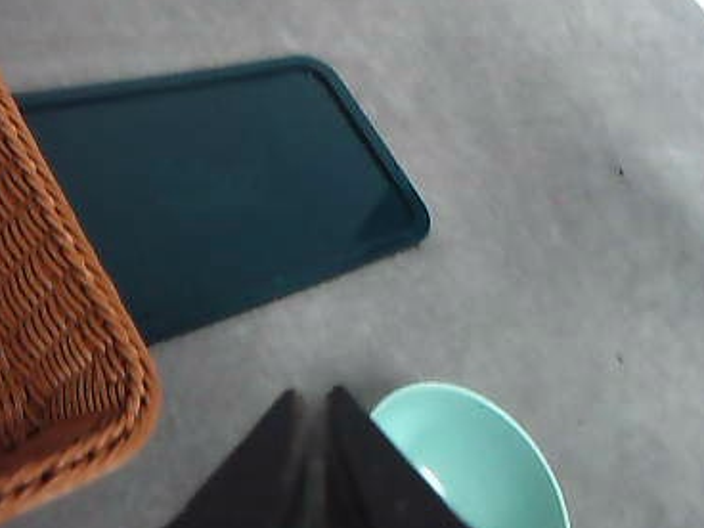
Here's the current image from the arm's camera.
Q1. Hit the dark green tray at [219, 188] sideways toward the farthest side edge of the frame. Which way is that, right or left?
A1. right

Q2. Compared with panning left, does panning the camera right carry less or more chance of the wicker basket at [56, 301] blocking the middle of the view?
A2. less

